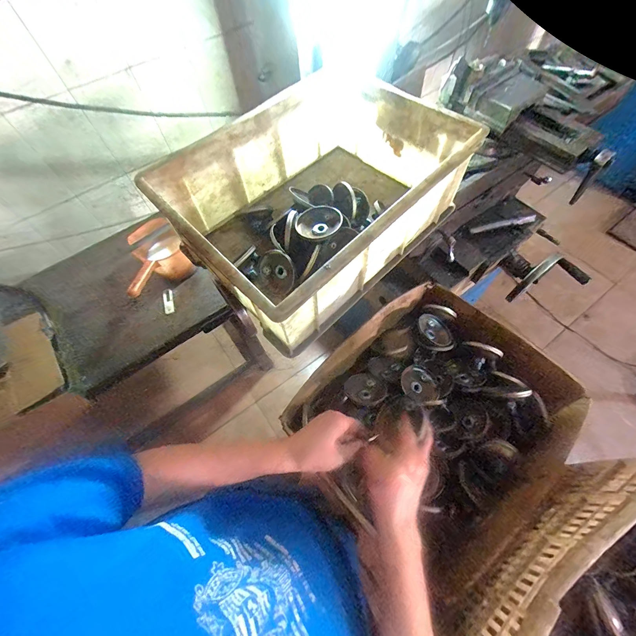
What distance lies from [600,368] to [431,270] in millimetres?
1233

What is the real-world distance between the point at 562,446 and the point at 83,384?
1094 mm

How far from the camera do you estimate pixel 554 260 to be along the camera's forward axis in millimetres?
726

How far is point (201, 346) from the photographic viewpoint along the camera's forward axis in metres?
1.51

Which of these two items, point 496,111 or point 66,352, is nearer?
point 496,111

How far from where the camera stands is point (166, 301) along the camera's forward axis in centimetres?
94.1

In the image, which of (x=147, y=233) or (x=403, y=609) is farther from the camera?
(x=147, y=233)

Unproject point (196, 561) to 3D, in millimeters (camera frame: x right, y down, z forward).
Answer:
(-96, 193, 242)

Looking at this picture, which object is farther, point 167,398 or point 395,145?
point 167,398

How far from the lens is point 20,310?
0.88m

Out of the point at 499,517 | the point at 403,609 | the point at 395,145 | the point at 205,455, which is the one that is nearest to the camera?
the point at 403,609

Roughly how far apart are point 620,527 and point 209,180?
0.76 meters

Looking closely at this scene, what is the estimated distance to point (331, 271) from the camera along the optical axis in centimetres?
37.7

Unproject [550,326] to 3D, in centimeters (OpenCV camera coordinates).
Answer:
(115.1, 4.0, 151.5)

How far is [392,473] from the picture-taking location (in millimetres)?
347

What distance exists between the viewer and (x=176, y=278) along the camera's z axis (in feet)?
3.14

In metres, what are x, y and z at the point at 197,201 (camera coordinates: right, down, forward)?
(-0.222, -0.215, 0.562)

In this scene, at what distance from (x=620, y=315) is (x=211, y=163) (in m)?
1.90

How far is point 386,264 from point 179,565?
49.7 cm

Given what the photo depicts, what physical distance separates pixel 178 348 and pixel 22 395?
0.72 m

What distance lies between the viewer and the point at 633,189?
1751 mm

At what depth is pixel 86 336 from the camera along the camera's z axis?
89.3 cm

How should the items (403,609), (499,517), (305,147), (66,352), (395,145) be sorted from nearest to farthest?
(403,609), (499,517), (395,145), (305,147), (66,352)
